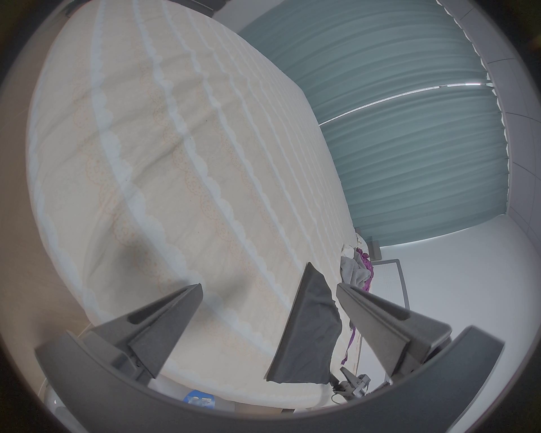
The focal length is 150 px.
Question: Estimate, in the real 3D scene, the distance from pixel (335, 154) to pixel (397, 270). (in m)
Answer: About 1.446 m, straight-line.

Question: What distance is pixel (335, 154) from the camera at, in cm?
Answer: About 144.0 cm from the camera.

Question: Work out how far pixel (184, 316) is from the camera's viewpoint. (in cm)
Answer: Roughly 6.8 cm from the viewpoint.

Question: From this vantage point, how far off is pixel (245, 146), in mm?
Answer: The depth is 214 mm.

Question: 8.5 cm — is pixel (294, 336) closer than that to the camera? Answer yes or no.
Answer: No

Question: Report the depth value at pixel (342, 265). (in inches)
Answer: Roughly 21.6 in from the viewpoint.

